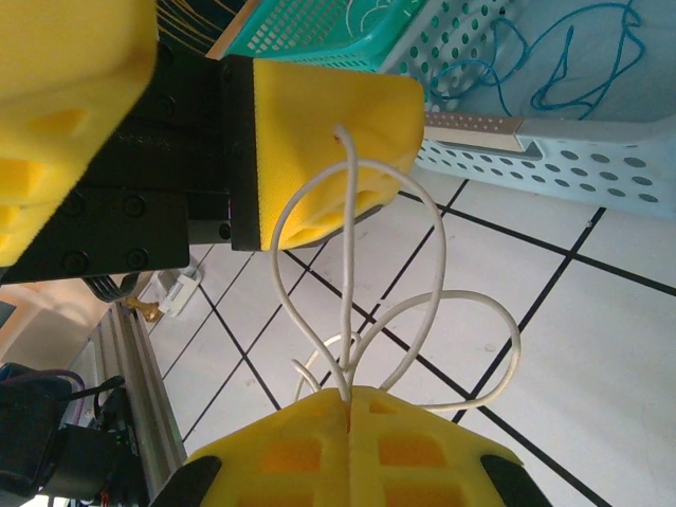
Query: Can you tell how far the point at (285,136) is from the camera, in cm? Roughly is fine. Return JSON.
Result: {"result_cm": 12}
Query: what is distance between the point at (541,383) and the point at (482,276)
In cm, please. Roughly is fine. Return JSON.
Result: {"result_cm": 8}
Query: Distance, the point at (172,422) to the point at (645,48), in cm? Roughly is fine. Return JSON.
Result: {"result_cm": 49}
Query: The point at (128,144) — depth, in cm? Roughly is fine. Return JSON.
Result: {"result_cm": 12}
Query: Need depth of the point at (645,48) from the camera. In cm, please. Roughly is fine. Return JSON.
Result: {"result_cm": 27}
Query: i need the depth for the point at (482,276)
In cm, please. Roughly is fine. Return JSON.
Result: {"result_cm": 27}
Query: At what distance from the camera does the point at (172,422) appear, in cm? Roughly is fine. Return JSON.
Result: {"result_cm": 41}
Query: what is distance of the point at (250,188) to the camera
In cm, please. Roughly is fine. Return JSON.
Result: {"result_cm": 13}
